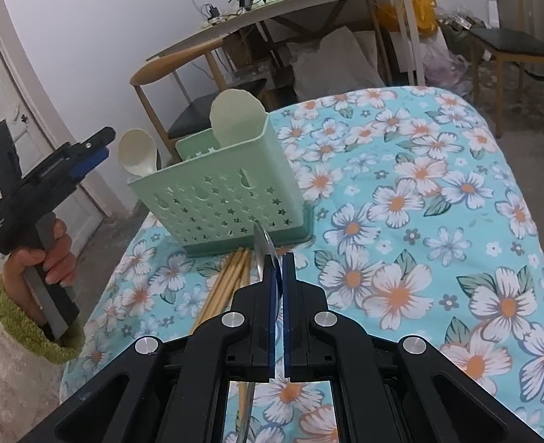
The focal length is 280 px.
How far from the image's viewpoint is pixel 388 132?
389 mm

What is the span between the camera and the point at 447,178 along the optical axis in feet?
0.945

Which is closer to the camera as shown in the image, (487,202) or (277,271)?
(277,271)

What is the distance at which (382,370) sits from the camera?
0.065m

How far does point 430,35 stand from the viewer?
1273mm

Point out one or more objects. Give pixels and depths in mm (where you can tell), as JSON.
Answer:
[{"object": "pale green perforated utensil caddy", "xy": [229, 187], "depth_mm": 280}, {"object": "wooden chair", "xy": [193, 118], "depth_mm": 1088}, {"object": "floral tablecloth", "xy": [436, 251], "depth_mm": 244}, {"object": "metal spoon", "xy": [262, 249]}]

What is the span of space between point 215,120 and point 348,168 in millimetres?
191

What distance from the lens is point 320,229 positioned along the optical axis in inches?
12.82

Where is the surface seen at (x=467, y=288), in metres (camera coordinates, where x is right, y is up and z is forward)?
(0.176, -0.066, 0.207)

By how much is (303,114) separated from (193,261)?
1.073 ft

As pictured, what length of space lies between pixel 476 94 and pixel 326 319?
1653mm

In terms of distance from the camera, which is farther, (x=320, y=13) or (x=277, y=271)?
(x=320, y=13)

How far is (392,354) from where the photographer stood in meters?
0.070

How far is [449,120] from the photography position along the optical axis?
0.360 m

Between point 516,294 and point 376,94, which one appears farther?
point 376,94

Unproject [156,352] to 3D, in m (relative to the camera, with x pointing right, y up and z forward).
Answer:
(-0.031, -0.036, 0.066)

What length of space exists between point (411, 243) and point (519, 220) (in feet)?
0.437

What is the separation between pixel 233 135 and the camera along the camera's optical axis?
0.929ft
